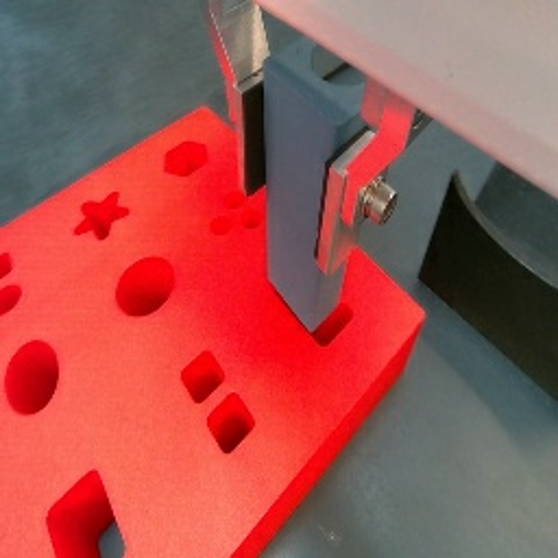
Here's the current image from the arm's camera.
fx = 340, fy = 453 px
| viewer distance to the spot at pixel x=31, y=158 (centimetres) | 28 |
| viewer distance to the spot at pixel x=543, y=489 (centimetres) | 19 |
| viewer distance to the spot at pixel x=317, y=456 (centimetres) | 16 |
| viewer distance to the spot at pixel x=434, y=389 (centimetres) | 22 |
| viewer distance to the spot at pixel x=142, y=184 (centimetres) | 26 |
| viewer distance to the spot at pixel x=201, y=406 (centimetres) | 17 |
